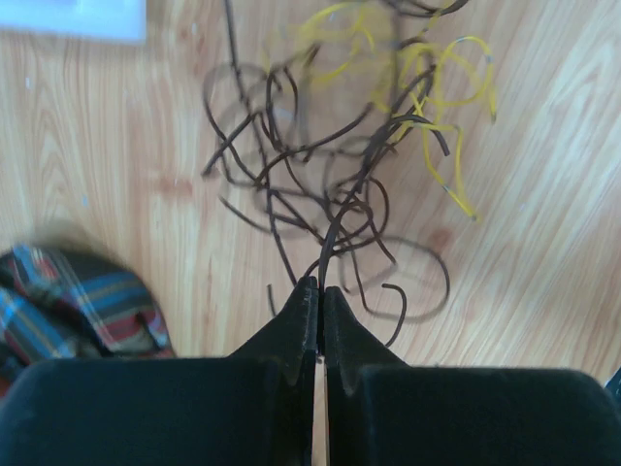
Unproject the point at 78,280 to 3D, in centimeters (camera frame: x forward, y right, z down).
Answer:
(29.1, -16.0, 3.2)

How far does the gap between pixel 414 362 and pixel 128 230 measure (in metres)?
0.217

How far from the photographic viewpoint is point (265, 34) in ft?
0.701

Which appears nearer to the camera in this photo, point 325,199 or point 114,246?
point 325,199

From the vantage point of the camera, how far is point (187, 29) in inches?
8.91

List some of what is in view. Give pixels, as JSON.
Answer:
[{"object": "dark brown cable", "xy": [325, 260]}]

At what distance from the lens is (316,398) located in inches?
2.63

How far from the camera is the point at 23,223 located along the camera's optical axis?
13.31 inches

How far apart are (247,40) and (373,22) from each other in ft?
0.216

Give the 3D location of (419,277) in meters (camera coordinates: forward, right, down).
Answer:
(0.240, 0.063, 0.025)

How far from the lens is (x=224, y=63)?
8.94 inches

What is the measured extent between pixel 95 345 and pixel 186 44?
222 millimetres

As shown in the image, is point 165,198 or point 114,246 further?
point 114,246

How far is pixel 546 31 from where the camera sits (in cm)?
17.2

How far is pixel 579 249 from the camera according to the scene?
0.203 m

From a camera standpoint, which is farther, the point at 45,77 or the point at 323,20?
the point at 45,77

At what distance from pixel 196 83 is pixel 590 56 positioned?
0.635 feet

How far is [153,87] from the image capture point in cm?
24.8
